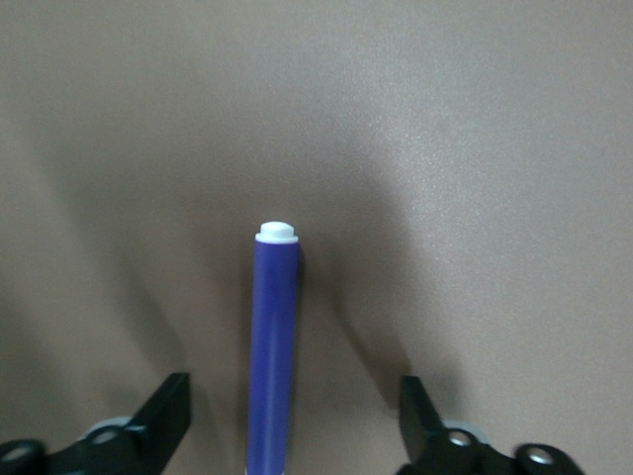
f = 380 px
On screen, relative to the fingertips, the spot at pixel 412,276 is higher.
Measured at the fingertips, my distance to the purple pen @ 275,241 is 7.0 cm.
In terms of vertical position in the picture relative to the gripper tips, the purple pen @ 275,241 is further up.
